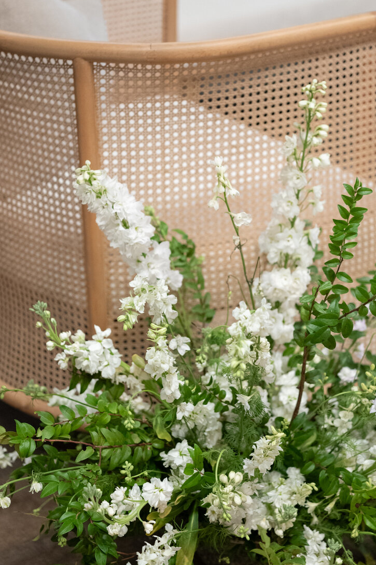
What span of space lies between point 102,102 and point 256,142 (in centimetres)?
29

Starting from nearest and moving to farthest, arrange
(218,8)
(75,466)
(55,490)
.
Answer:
(55,490) → (75,466) → (218,8)

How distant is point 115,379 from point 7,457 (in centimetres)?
22

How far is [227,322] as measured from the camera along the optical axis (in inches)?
70.8

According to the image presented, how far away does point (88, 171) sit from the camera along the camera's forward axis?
4.90 feet

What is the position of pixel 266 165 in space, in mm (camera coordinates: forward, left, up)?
(1848, -148, 218)

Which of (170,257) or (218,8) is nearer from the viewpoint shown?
(170,257)

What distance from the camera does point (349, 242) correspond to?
1.49 meters

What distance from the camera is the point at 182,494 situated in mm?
1523

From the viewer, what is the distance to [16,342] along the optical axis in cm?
206

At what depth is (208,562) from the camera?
1.73 m

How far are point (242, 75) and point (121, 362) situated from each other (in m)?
0.58

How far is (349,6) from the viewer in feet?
12.3

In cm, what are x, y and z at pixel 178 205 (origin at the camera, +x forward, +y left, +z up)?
(184, 2, 14)

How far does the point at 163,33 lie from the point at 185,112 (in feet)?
4.48

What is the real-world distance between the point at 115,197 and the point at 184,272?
304 mm

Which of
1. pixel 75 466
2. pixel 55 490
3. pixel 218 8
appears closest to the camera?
pixel 55 490

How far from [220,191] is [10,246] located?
1.95 feet

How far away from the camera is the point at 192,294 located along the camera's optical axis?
6.00 ft

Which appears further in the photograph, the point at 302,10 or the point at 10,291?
the point at 302,10

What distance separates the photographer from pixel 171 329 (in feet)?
5.56

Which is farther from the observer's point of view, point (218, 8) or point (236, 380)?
point (218, 8)

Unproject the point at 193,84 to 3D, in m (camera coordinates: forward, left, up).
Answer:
(1.75, -0.01, 0.35)
